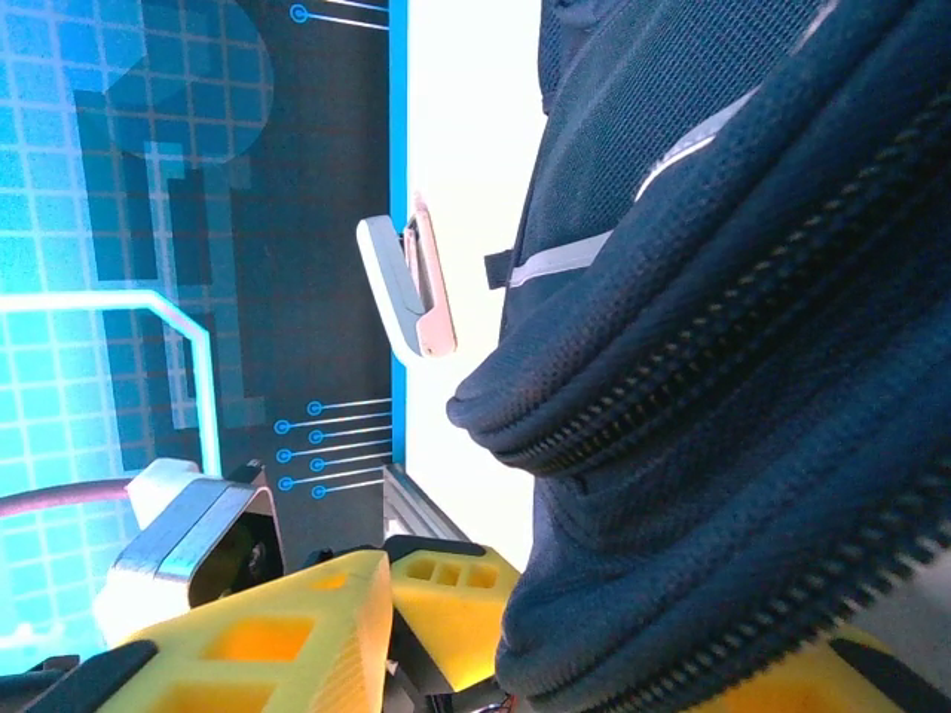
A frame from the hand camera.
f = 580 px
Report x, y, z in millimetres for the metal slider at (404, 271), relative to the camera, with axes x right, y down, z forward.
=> (-67, -85, 540)
